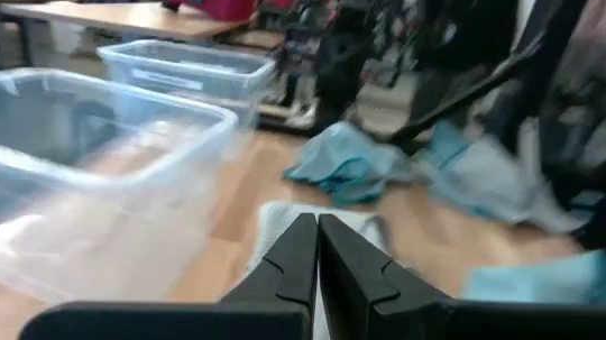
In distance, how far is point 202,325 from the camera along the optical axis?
34 millimetres

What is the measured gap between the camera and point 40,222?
0.829ft

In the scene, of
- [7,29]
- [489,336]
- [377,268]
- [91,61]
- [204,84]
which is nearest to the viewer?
[489,336]

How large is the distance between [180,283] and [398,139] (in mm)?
541

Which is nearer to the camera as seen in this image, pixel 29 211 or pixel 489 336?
pixel 489 336

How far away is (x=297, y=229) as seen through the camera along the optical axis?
3.54 inches

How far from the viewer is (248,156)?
2.076ft

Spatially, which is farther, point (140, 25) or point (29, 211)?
point (140, 25)

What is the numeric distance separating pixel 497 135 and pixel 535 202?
185 millimetres

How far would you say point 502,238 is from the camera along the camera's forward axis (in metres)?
0.51

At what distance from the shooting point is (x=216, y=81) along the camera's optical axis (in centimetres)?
52.7

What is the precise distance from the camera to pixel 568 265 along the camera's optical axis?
1.265ft

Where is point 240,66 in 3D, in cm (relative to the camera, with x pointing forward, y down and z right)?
(67.9, -19.5, -11.8)

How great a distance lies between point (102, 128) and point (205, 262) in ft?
0.64

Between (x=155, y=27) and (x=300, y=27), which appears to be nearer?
(x=300, y=27)

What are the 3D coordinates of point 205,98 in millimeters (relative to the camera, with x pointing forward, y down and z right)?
(549, -110, -149)

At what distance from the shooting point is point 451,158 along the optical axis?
670mm

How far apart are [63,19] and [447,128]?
58.23 inches

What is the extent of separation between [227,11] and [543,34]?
172.2 centimetres

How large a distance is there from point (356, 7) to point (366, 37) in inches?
1.87

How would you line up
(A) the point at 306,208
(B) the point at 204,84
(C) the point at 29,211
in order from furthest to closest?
(B) the point at 204,84, (A) the point at 306,208, (C) the point at 29,211

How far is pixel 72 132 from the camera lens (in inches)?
16.46

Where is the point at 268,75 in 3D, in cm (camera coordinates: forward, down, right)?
(62.1, -16.2, -6.0)
